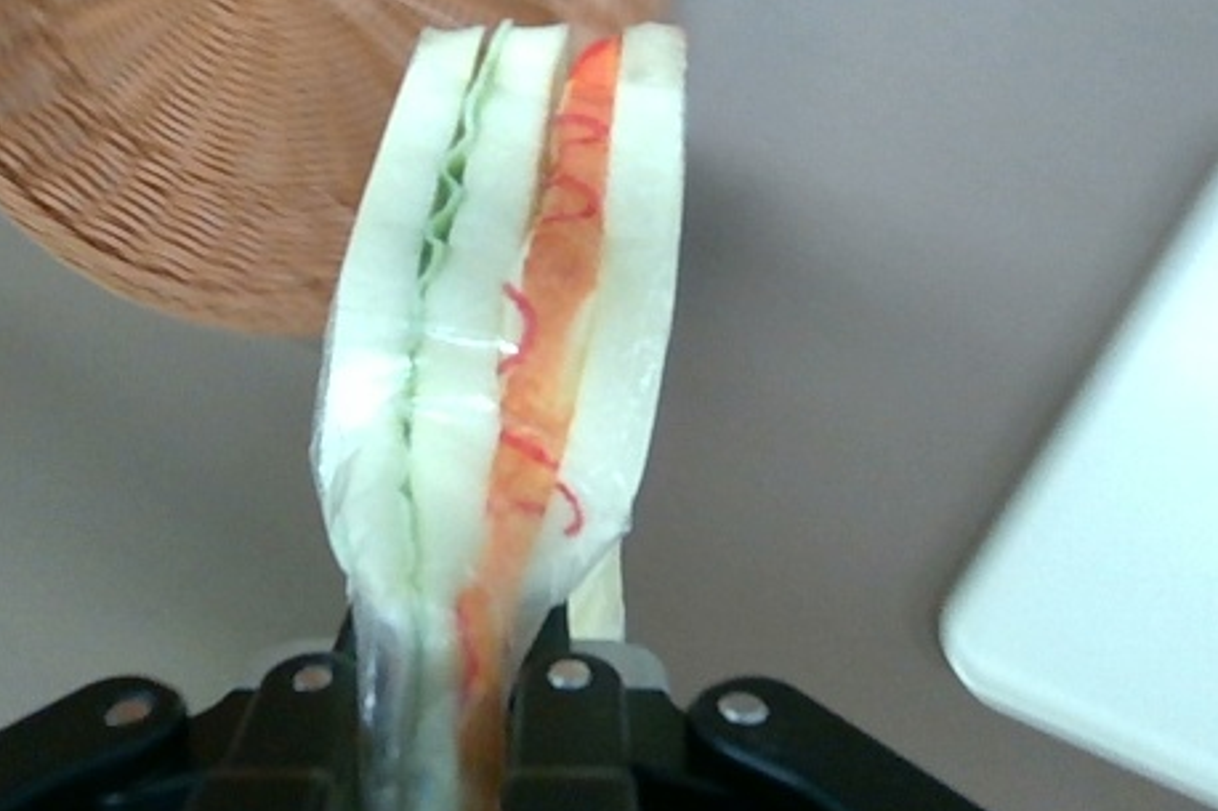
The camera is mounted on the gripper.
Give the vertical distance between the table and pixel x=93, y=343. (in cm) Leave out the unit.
0.0
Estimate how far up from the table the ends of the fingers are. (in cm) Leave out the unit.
26.1
